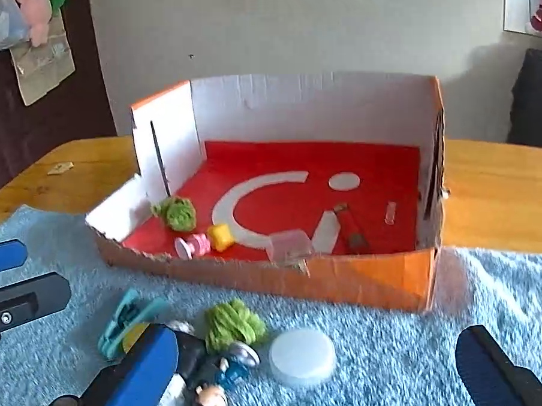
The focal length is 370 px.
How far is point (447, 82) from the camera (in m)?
1.213
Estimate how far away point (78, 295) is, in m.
0.265
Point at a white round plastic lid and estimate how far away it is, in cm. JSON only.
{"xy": [302, 353], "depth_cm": 20.4}
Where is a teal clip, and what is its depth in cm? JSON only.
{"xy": [129, 313], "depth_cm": 23.8}
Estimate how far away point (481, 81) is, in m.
1.176
